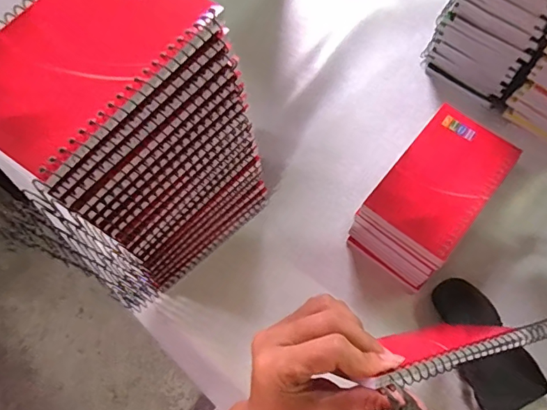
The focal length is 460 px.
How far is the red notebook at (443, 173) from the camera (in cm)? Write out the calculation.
Opposite edges: (480, 125), (400, 235)
Actual span ~ 11.7 cm
Span in the image = sqrt((480 - 400)**2 + (235 - 125)**2) = 136 px
Depth = focal length * actual span / span in the image = 460 * 11.7 / 136 = 39.6 cm
